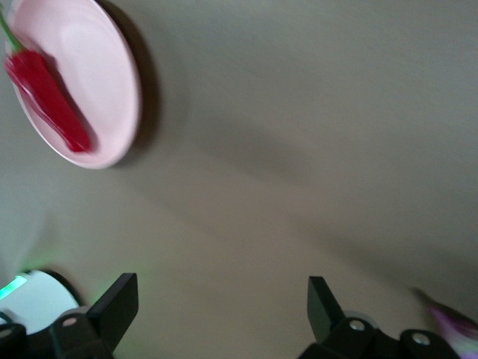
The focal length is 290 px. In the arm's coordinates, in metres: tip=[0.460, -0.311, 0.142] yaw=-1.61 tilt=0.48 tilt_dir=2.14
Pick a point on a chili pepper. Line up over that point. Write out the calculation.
Chili pepper: pixel (25, 66)
Spot straight below the gripper: (288, 195)
Offset right in the picture ≈ -0.304 m
Offset up in the picture ≈ 0.131 m
Picture right, in the arm's axes = (cos(yaw), sin(yaw)) = (cos(-1.61), sin(-1.61)) = (-0.039, -0.999)
Picture up, in the arm's axes = (-sin(yaw), cos(yaw)) = (0.999, -0.039)
Move = offset right * picture right + offset up * picture up = -0.304 * (-0.039, -0.999) + 0.131 * (0.999, -0.039) = (0.143, 0.299) m
Target = tip + move = (0.460, -0.311) + (0.143, 0.299) = (0.603, -0.012) m
Distance to move = sqrt(0.143^2 + 0.299^2) = 0.331 m
Lined up before moving (within 0.02 m)? 0.331 >= 0.02, so no
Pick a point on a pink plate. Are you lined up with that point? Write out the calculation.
Pink plate: pixel (82, 44)
Spot straight below the gripper: (288, 195)
Offset right in the picture ≈ -0.240 m
Offset up in the picture ≈ 0.153 m
Picture right, in the arm's axes = (cos(yaw), sin(yaw)) = (cos(-1.61), sin(-1.61)) = (-0.039, -0.999)
Picture up, in the arm's axes = (-sin(yaw), cos(yaw)) = (0.999, -0.039)
Move = offset right * picture right + offset up * picture up = -0.240 * (-0.039, -0.999) + 0.153 * (0.999, -0.039) = (0.162, 0.234) m
Target = tip + move = (0.460, -0.311) + (0.162, 0.234) = (0.622, -0.077) m
Distance to move = sqrt(0.162^2 + 0.234^2) = 0.285 m
Lined up (within 0.02 m)? 0.285 >= 0.02, so no
